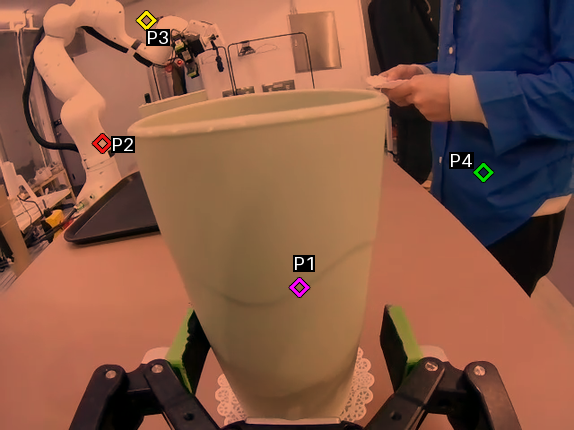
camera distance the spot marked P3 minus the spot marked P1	335.5 cm
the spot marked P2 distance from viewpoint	86.8 cm
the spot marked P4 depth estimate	45.7 cm
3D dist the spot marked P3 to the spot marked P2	380.3 cm
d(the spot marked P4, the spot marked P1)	49.7 cm
